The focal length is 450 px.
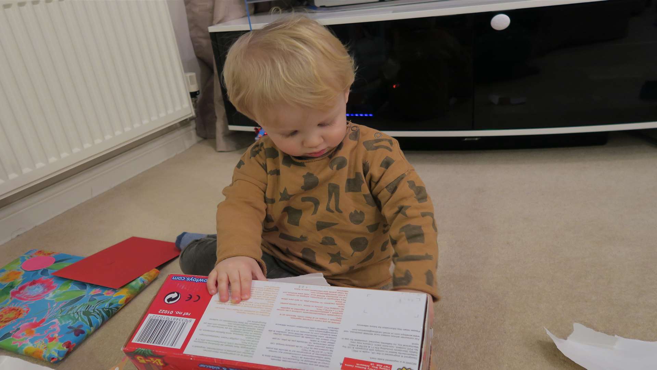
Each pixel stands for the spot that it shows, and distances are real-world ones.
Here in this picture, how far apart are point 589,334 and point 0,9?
54.0 inches

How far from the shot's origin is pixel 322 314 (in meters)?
0.49

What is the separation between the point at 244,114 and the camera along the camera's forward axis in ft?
2.14

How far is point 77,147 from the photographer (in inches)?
49.7

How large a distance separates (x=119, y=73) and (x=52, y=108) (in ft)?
0.77

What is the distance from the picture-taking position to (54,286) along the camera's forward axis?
3.13 ft

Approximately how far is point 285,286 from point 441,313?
14.7 inches

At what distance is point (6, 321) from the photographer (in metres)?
0.87

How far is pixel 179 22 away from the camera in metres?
1.68

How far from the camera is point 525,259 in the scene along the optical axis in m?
0.92

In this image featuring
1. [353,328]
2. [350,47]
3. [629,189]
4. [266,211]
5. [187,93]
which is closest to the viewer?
[353,328]

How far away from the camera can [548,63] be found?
1.24 metres

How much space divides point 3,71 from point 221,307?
929 mm

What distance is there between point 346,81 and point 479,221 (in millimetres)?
595

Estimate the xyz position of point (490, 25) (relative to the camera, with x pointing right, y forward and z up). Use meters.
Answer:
(0.43, 1.20, 0.43)

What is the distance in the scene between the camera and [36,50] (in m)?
1.13

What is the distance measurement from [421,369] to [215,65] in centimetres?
134

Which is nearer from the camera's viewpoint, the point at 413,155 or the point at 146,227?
the point at 146,227

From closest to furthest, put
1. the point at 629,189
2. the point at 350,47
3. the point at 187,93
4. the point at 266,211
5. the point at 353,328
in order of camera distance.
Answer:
the point at 353,328
the point at 266,211
the point at 629,189
the point at 350,47
the point at 187,93

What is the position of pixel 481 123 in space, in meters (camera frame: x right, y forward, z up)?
(0.45, 1.34, 0.18)

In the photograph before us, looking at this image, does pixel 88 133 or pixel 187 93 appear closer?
pixel 88 133

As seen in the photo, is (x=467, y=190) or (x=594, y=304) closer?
(x=594, y=304)

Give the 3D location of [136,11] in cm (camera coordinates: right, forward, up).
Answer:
(-58, 136, 53)
